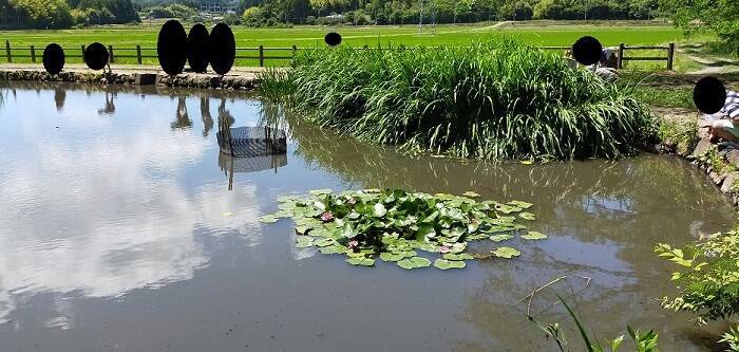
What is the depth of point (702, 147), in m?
8.922
